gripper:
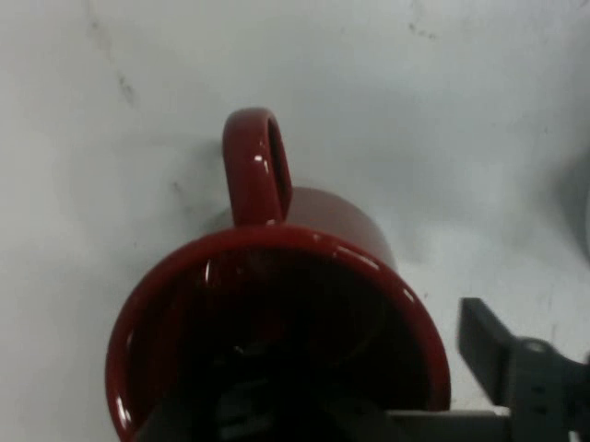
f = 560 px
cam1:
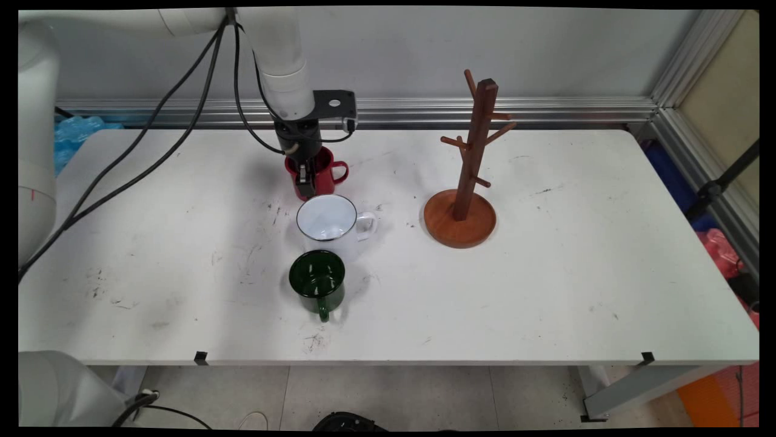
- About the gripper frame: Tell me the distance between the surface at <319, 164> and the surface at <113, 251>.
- Looks like 95 millimetres.
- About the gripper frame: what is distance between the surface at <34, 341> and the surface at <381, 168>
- About 170 millimetres, straight-line.
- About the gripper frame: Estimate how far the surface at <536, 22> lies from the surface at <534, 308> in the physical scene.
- I'd say 112 millimetres.
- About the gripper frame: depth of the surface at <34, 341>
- Looks like 251 millimetres.
